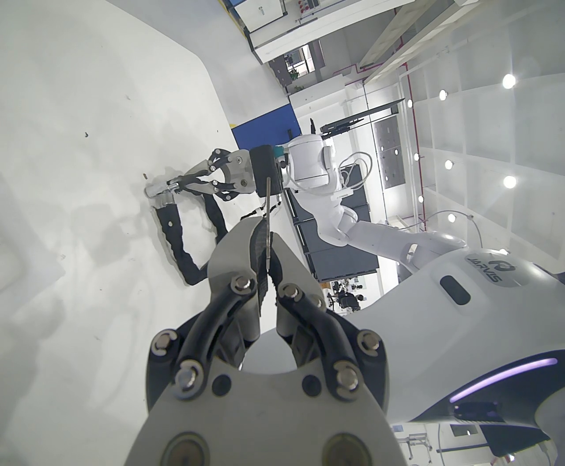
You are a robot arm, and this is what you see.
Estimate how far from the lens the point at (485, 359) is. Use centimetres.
Approx. 25.6 centimetres
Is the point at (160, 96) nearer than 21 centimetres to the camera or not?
No
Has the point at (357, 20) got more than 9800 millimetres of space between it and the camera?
No
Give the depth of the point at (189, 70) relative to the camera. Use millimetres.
Approx. 567 millimetres
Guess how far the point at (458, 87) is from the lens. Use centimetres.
Approx. 354.6 centimetres
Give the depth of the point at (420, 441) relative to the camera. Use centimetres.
Approx. 363.9 centimetres
